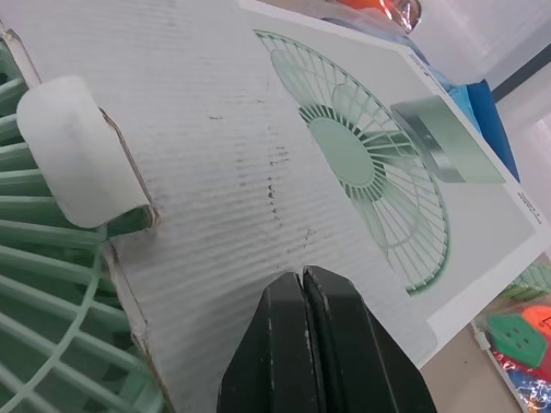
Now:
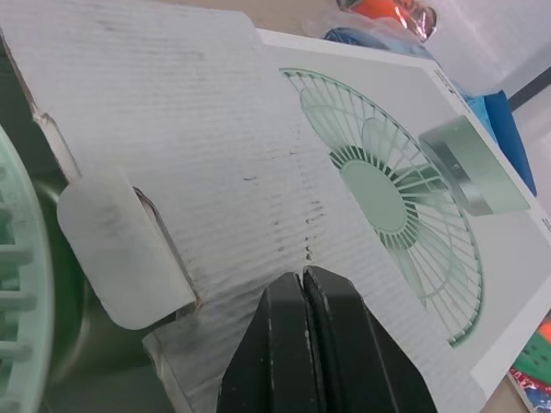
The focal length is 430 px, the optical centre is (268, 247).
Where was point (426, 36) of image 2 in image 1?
[411, 27]
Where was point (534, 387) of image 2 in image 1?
[515, 368]
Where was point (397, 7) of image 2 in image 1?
out of view
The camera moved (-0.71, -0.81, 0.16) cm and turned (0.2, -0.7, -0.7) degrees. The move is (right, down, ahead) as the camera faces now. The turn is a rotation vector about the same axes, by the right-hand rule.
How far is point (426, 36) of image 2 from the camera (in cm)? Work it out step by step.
In image 1: (411, 27)
Lens distortion: small
Corrected for the turn = (411, 27) rotated by (-0.2, 0.7, 0.7) degrees = (419, 30)
Shift in x = 419 - 426 = -7 px, too small to triangulate
Depth ≈ 50.8 cm
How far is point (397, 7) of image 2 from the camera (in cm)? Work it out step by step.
In image 1: out of view, so can't triangulate
Depth ≈ 46.8 cm
